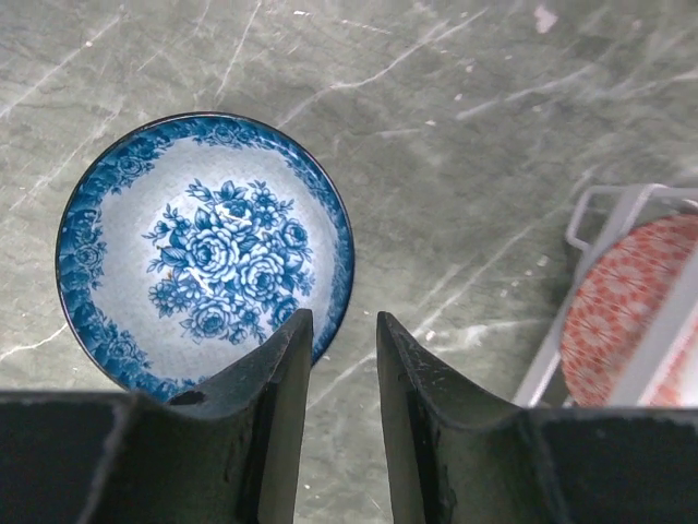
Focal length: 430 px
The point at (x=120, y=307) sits 17.5 centimetres from the camera.
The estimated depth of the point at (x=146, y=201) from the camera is 17.8 centimetres.
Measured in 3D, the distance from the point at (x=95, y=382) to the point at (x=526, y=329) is 26.8 centimetres.
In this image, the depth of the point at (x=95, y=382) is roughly 25.6 centimetres.
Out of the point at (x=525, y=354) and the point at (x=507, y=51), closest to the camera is the point at (x=507, y=51).
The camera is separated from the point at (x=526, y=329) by 26.9 centimetres.
